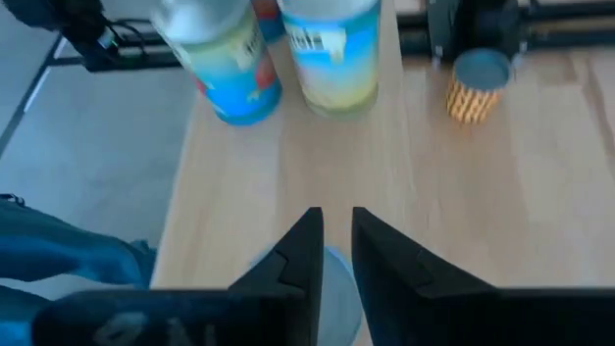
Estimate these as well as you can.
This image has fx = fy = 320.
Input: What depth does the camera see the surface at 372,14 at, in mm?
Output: 195 mm
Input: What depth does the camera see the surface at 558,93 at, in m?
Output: 0.409 m
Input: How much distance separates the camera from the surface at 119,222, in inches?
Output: 50.6 in
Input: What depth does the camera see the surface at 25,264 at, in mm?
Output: 722 mm
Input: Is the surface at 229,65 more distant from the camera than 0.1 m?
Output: Yes
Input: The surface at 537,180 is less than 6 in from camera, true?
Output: No
